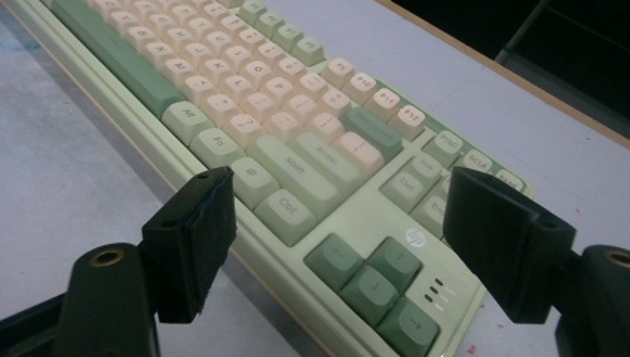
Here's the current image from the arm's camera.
1. To crop this photo so the green space bar stays in but the Ctrl key at (281,211) is cut off, which side should I trim from, left or right?
(A) right
(B) left
(A)
2. Which side of the image centre has room free of the green space bar, left or right?
(A) right
(B) left
(A)
